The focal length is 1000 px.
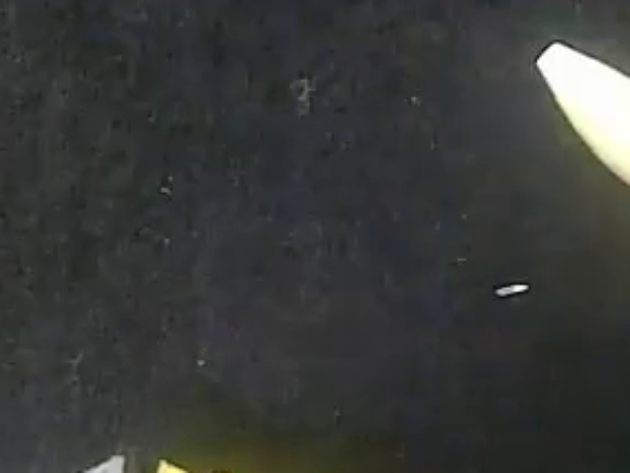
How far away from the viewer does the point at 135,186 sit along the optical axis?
15.8 cm

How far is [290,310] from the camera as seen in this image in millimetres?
153

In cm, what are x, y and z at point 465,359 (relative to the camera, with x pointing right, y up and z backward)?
(2.3, -1.8, -15.2)

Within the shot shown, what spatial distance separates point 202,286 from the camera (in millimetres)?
154

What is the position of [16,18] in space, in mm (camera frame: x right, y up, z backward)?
(-49, 35, -164)

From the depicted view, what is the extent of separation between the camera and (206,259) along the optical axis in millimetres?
155

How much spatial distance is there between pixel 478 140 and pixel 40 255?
0.070 metres

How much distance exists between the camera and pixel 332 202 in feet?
0.516

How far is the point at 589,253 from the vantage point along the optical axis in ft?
0.510

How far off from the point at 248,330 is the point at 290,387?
0.43 inches

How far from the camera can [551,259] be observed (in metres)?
0.155

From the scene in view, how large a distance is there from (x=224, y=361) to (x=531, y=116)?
0.199ft

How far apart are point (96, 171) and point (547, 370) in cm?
7.6

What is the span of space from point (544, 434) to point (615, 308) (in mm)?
22

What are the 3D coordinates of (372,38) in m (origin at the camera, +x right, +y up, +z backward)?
(0.009, 0.031, -0.163)

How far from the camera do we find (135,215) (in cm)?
15.7

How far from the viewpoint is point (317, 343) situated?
0.500ft
